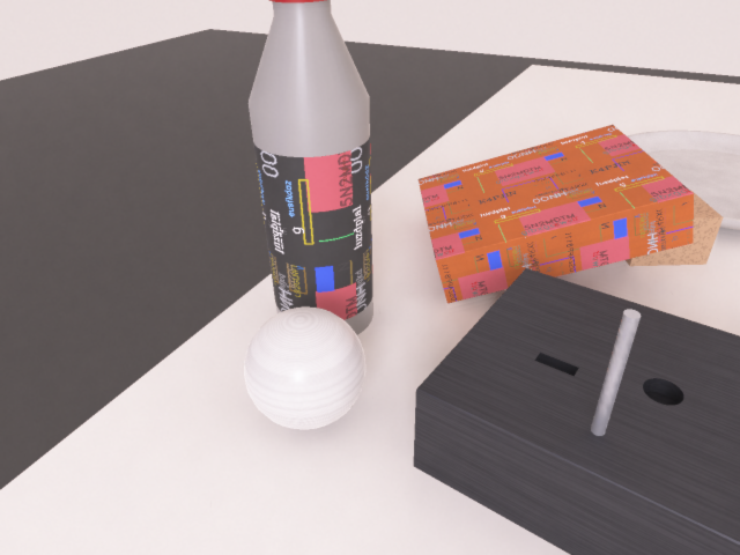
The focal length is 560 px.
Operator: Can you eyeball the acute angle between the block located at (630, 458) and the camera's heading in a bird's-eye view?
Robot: 53 degrees
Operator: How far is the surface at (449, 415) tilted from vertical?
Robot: 0 degrees
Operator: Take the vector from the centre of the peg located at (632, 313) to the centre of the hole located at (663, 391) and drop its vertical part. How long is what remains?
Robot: 1.5 inches
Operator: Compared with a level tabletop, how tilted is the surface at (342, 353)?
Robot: 51 degrees
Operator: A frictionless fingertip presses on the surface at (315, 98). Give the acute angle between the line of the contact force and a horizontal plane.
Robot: 24 degrees
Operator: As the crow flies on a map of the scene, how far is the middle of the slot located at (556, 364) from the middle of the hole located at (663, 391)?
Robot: 1.6 inches
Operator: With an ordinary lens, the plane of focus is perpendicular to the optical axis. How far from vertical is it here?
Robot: 33 degrees
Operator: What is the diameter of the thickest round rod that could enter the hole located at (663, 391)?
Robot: 0.6 inches
